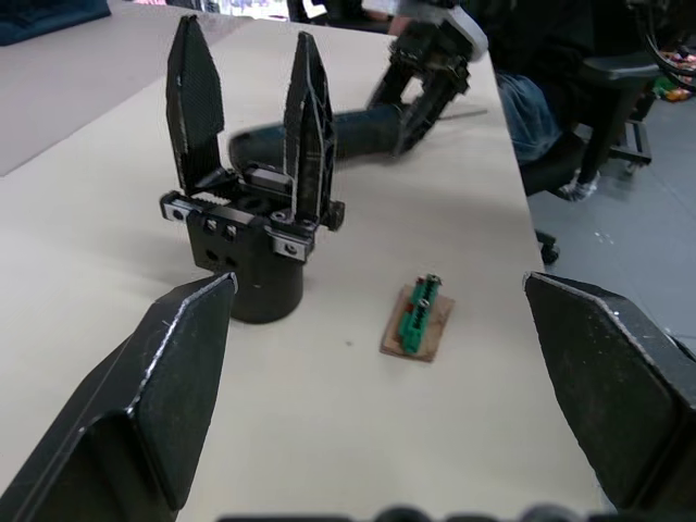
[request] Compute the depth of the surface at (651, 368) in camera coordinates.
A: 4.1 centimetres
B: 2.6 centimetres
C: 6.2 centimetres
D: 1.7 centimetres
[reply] C
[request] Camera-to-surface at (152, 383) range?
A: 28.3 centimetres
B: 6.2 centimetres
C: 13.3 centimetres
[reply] B
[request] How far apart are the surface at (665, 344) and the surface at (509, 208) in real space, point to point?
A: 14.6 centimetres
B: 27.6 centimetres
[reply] B
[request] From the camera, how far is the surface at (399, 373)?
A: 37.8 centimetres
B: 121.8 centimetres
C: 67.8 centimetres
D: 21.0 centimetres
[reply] D
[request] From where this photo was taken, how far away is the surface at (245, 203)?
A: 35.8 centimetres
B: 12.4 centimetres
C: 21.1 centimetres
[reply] C
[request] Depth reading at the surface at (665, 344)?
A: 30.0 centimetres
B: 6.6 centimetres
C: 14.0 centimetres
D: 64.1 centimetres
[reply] B
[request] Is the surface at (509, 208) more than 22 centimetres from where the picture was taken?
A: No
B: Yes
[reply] B
